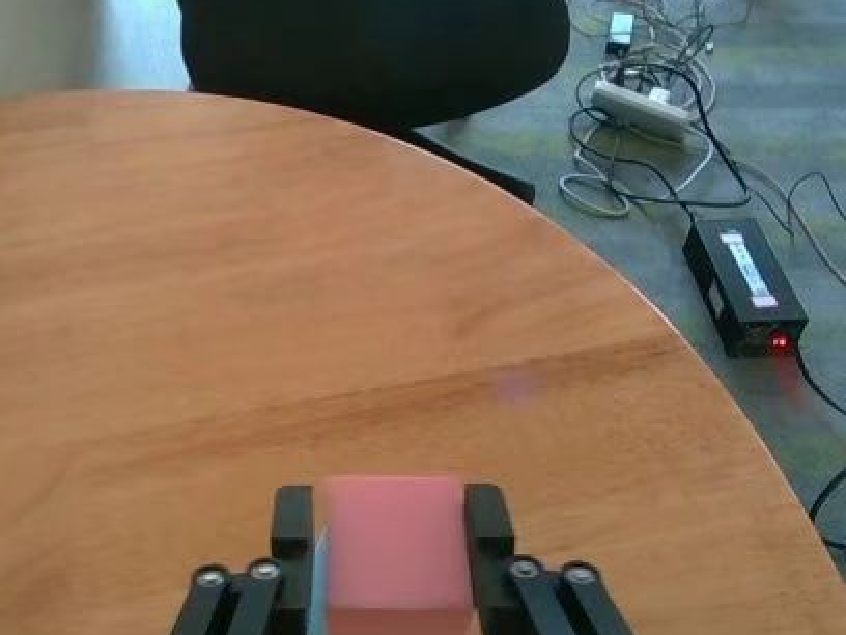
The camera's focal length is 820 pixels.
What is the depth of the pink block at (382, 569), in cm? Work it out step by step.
Actual size ≈ 2.7 cm
Edges: (329, 570), (466, 568)
Apparent size = √((466 − 329)² + (570 − 568)²) = 137 px
Distance = focal length × actual size / apparent size = 820 × 2.7 / 137 = 16.2 cm
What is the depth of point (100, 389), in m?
0.312
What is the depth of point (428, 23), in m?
1.103
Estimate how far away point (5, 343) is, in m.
0.329
